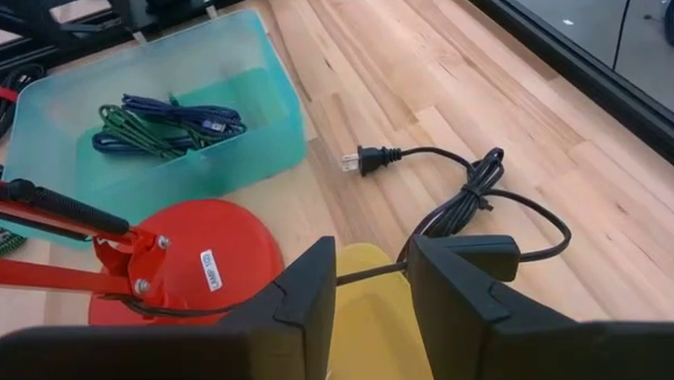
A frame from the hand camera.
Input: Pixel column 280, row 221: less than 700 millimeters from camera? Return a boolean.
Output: True
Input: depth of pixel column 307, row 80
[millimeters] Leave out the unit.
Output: 408
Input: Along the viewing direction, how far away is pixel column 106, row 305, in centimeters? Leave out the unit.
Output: 26.2
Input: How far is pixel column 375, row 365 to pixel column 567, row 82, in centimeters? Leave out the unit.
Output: 32.3
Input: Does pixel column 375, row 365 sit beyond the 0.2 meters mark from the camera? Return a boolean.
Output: True
